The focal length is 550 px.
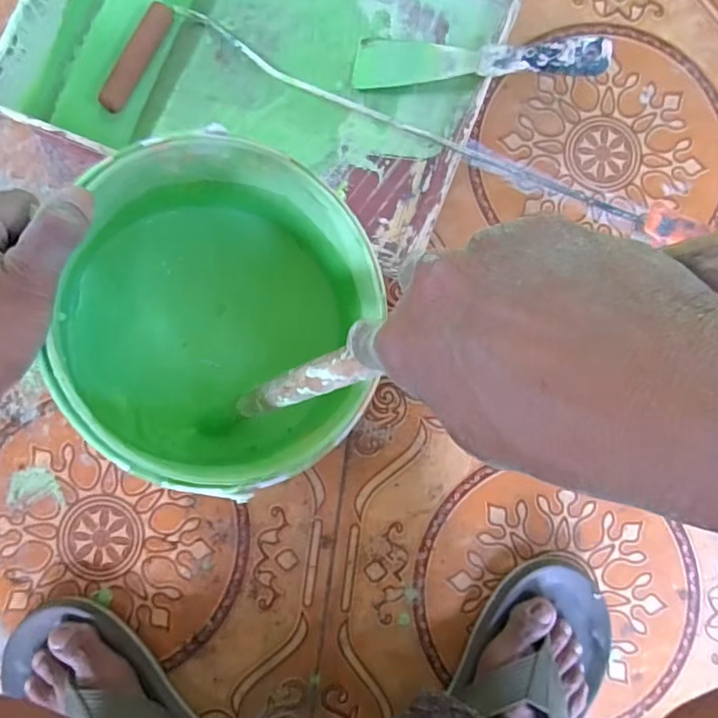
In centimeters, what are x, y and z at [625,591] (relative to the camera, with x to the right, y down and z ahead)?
(23.6, 20.6, 48.4)

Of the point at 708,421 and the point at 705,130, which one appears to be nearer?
the point at 708,421

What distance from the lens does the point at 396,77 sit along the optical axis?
474 mm

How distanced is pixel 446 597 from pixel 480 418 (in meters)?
0.383

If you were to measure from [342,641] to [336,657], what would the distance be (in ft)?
0.049

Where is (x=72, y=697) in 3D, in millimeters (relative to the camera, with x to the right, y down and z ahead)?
(-222, 263, 424)

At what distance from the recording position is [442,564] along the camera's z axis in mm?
483

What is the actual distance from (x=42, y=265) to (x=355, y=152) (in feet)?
1.005

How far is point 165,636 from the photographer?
0.470 metres

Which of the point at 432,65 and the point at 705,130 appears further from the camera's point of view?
the point at 705,130

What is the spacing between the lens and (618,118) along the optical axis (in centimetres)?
51.9

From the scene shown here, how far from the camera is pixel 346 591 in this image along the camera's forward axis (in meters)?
0.479

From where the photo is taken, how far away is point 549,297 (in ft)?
0.480

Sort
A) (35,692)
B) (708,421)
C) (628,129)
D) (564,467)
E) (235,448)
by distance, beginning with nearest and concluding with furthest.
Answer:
(708,421)
(564,467)
(235,448)
(35,692)
(628,129)

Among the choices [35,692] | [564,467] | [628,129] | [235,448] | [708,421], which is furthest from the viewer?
[628,129]

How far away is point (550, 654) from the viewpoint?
17.34 inches

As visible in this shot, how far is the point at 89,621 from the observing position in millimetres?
453

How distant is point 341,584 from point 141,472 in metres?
0.271

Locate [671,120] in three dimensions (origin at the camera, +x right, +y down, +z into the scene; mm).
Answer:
(297, -227, 521)

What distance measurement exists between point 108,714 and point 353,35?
59.4 centimetres

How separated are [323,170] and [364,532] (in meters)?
0.319

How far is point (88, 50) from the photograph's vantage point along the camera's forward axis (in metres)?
0.489

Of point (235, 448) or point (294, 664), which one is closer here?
point (235, 448)
